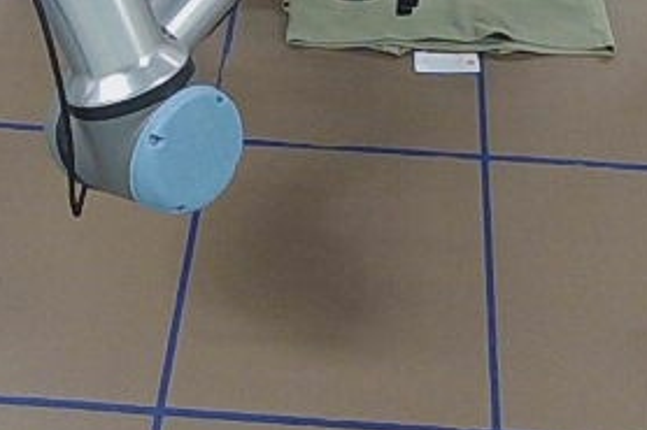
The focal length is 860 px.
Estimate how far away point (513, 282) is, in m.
1.122
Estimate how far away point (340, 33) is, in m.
1.360
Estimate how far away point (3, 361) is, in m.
1.057
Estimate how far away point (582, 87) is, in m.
1.312
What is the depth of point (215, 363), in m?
1.057
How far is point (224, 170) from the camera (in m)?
0.775
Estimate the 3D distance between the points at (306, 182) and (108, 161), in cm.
49.2
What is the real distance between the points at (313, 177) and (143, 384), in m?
0.366
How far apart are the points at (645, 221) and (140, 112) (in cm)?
76.2
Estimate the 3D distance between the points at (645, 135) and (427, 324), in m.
0.457
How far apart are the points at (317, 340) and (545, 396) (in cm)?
28.3
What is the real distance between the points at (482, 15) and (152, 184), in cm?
82.6
